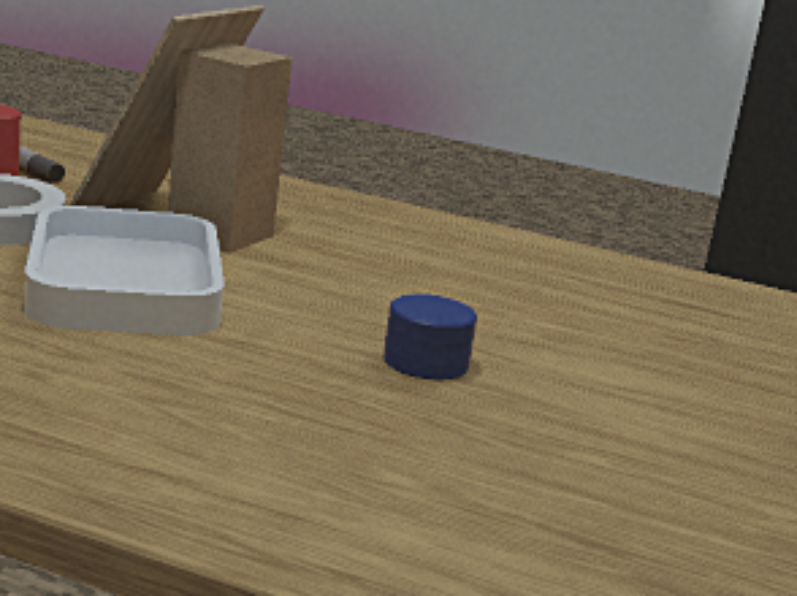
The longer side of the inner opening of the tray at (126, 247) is 17 centimetres.
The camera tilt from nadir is 71 degrees.
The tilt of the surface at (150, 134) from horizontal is 62 degrees.
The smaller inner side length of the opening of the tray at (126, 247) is 12 centimetres.
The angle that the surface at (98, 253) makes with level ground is 0 degrees.
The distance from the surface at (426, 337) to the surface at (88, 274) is 26 centimetres.
